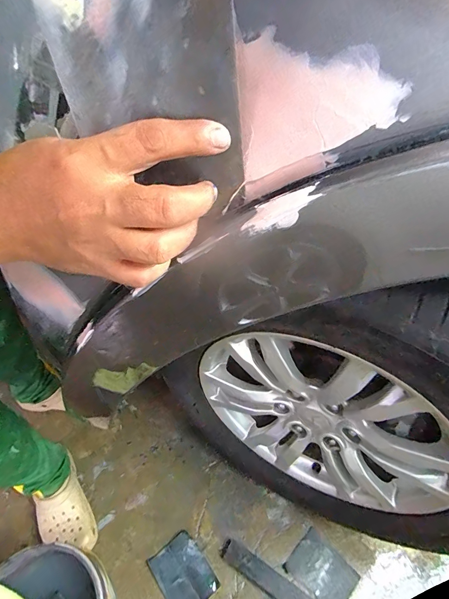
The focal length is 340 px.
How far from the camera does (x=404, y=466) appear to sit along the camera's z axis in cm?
58.5

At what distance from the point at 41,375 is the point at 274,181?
0.94 metres

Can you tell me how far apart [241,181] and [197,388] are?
1.986 feet

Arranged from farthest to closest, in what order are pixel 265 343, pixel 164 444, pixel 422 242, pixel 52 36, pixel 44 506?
pixel 164 444, pixel 44 506, pixel 422 242, pixel 265 343, pixel 52 36

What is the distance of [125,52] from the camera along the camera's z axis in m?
0.18

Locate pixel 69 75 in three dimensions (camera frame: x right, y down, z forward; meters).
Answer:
(-0.086, -0.122, 0.189)

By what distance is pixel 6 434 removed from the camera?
630 millimetres

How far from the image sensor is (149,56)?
187mm

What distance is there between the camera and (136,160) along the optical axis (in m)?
0.19

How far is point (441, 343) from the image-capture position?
381 mm

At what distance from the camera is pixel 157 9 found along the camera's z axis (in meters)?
0.18

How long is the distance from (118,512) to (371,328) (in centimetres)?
81.3

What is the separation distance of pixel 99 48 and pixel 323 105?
0.13 meters

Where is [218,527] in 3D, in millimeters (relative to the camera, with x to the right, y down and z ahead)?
(-18, 576, 849)

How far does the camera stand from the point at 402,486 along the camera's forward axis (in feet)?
2.29

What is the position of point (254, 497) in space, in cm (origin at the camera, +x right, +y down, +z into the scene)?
(7.8, 52.7, 89.9)

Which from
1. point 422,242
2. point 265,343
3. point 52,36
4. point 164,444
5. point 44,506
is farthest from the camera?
point 164,444

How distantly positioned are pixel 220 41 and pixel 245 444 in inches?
31.95

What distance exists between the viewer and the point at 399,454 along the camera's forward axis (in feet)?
1.87

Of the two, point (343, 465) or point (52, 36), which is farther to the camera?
point (343, 465)

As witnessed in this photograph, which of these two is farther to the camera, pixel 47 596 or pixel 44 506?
pixel 44 506

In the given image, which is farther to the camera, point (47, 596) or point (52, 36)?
point (47, 596)

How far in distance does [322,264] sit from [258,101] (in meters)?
0.61
